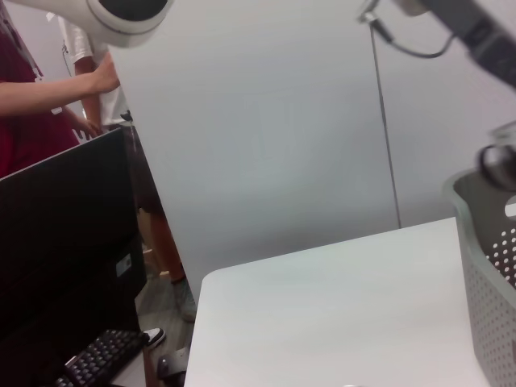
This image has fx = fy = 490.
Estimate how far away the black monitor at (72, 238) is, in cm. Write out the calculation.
True size ≈ 36.9 cm
Opposite edges: (72, 148), (72, 355)
Size in the image = 355 - 148 = 207 px
Depth = focal length * true size / size in the image = 490 * 36.9 / 207 = 87.3 cm
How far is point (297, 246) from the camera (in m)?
0.858
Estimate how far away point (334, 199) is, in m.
0.821
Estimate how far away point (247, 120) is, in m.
0.774
